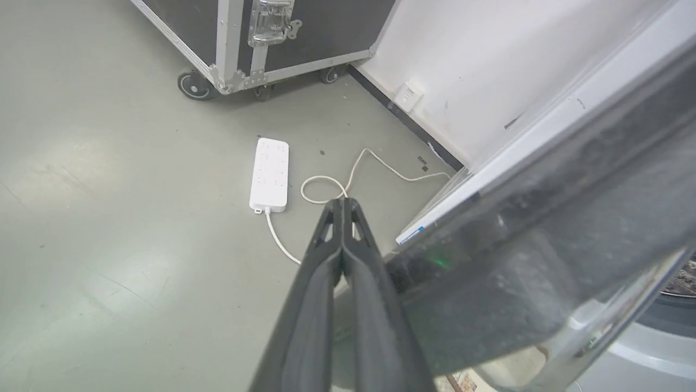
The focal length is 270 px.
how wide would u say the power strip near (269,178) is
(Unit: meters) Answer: 0.095 m
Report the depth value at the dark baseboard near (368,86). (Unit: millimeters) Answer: 1270 mm
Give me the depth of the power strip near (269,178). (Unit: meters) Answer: 0.755 m
